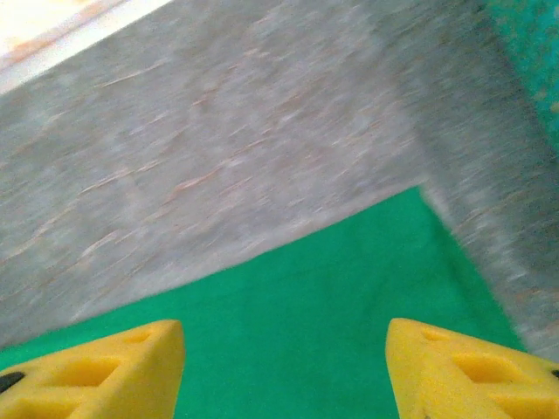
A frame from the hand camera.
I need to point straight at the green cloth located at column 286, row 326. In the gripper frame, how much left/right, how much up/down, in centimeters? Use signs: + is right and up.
0.1, -7.4
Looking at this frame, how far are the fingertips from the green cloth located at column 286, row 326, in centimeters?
10.6
